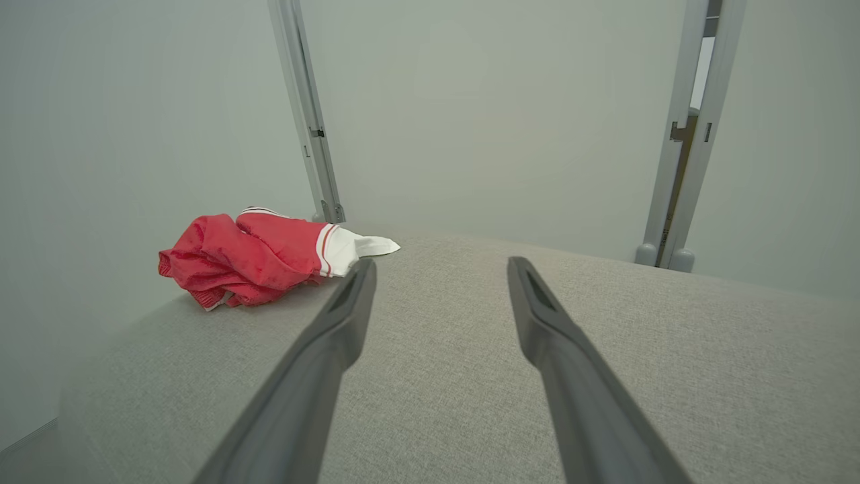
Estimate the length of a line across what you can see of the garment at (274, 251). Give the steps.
True size ≈ 26.8 cm
Opposite edges: (160, 273), (362, 235)
Size in the image = sqrt((362 - 160)^2 + (273 - 235)^2) = 206 px
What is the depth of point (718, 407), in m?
0.235
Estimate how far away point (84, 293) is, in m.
0.632
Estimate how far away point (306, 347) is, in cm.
7.7
